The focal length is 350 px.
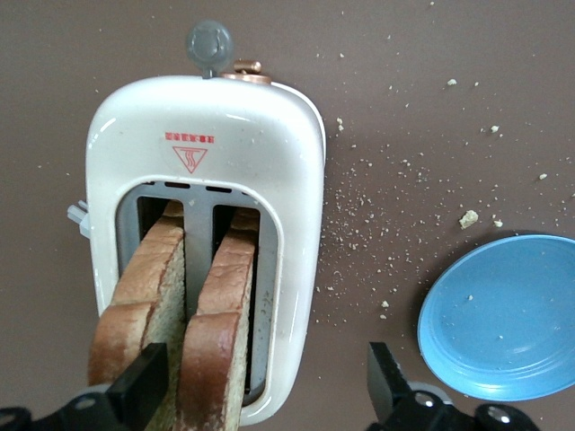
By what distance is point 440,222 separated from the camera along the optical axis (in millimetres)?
339

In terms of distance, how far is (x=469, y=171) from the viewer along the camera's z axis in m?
0.321

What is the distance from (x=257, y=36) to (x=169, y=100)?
0.550 feet

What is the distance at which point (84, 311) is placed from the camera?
0.402m

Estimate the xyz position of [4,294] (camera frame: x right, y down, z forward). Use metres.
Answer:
(-0.333, 0.088, 0.401)

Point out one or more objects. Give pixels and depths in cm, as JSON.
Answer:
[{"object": "crumb-strewn table", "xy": [421, 100], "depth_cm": 30.3}]

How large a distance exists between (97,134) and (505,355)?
43.6 cm

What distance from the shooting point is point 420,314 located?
34.7 cm

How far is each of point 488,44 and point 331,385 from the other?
38.8 centimetres

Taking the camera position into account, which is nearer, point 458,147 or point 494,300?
point 458,147

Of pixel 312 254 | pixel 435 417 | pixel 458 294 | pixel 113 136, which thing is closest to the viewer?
pixel 435 417

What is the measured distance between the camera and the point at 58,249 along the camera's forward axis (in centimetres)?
37.6

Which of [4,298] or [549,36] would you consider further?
[4,298]

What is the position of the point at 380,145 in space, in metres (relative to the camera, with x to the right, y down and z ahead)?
(0.082, -0.067, 0.318)

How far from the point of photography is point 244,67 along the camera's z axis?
26.3cm

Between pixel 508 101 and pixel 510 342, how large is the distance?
0.827 feet

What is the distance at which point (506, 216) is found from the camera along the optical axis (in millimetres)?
333

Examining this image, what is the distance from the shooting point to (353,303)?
0.377m
